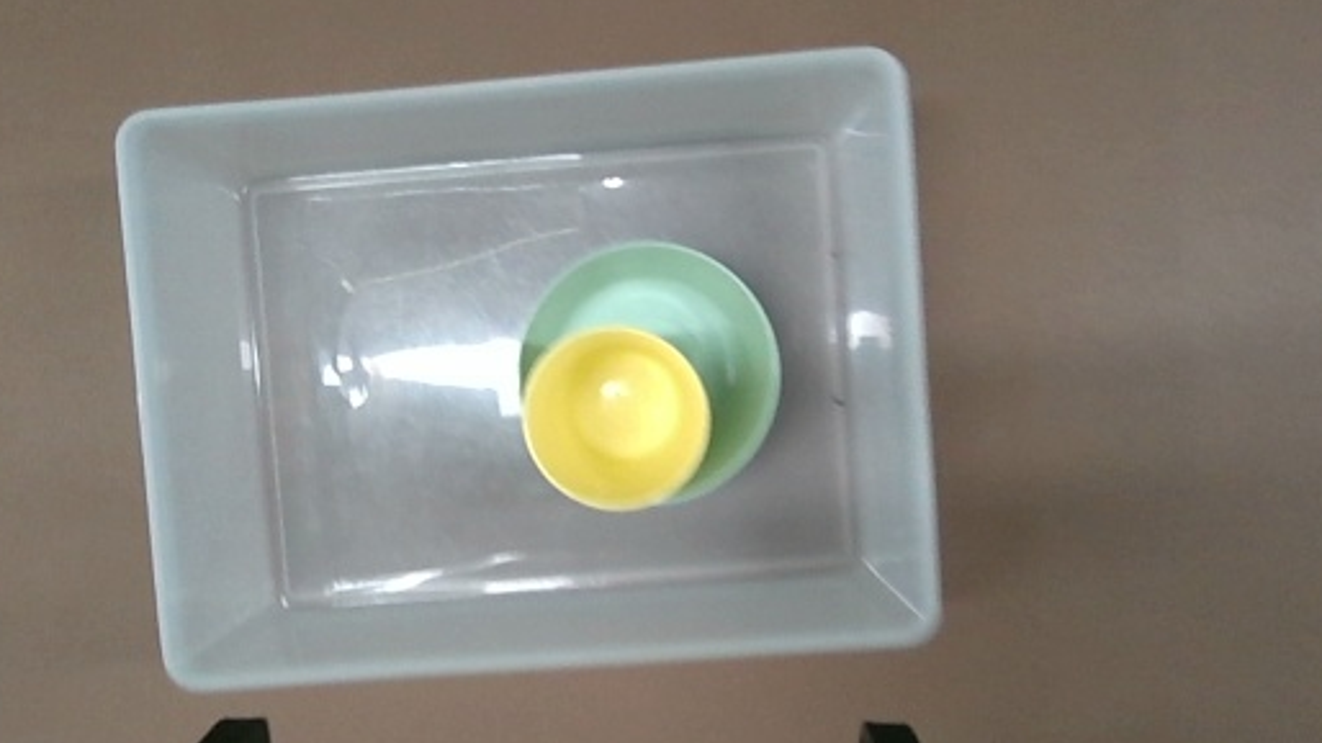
<question>The box: how wide (centimetres)?</question>
<answer>About 32.6 centimetres</answer>
<question>Estimate the camera's range to the bowl. Answer in centimetres.</question>
<answer>About 47.2 centimetres</answer>
<question>What distance is there between the box at (186, 399) and the cup at (613, 420) (centimetres)?</question>
<answer>About 19.3 centimetres</answer>
